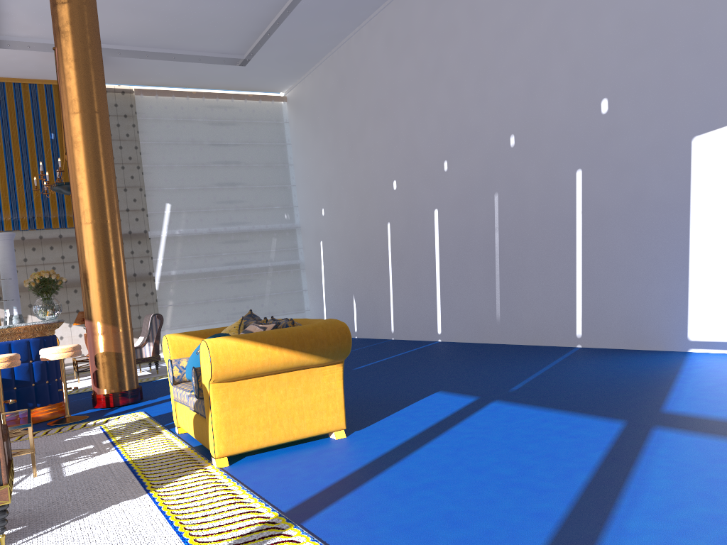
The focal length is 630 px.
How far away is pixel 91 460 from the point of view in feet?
15.2

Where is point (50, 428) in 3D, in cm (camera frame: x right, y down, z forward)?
(-326, 148, 627)

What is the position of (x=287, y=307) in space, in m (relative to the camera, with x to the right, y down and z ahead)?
(-2.09, 0.67, 14.74)

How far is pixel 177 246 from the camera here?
535 inches

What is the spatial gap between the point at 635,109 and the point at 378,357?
4.68m

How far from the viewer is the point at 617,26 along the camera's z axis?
22.5 ft

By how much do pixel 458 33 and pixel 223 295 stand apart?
775 cm

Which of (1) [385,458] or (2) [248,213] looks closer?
(1) [385,458]

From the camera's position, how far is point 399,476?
3440 mm

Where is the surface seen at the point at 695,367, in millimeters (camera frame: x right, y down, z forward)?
(2822, 787, 5583)

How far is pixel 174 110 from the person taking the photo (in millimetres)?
13740

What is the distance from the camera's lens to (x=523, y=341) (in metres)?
8.64

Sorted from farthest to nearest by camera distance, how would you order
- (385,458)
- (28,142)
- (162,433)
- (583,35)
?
(28,142)
(583,35)
(162,433)
(385,458)

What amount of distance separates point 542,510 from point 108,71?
12.6m

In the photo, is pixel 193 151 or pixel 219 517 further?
pixel 193 151

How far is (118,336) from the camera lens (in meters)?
7.18

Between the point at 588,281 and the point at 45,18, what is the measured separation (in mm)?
9618

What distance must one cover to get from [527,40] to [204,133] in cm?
831

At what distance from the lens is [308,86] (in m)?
13.9

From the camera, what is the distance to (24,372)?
21.6 ft

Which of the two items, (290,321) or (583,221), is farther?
(583,221)

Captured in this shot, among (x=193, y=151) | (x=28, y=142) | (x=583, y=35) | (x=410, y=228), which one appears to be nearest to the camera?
(x=583, y=35)

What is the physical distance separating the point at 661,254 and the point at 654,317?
0.69m
